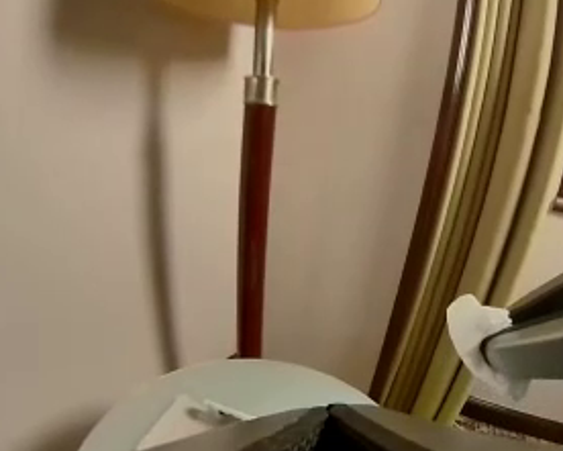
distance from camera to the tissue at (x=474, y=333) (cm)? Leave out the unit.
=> 15.3
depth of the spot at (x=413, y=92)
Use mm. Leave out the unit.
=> 706
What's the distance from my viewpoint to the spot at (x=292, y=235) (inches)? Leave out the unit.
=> 38.3
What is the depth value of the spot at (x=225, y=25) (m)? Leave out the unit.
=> 0.770
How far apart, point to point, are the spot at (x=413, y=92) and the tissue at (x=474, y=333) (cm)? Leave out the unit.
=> 71.7
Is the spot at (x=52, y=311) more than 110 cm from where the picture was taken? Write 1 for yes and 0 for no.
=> 0
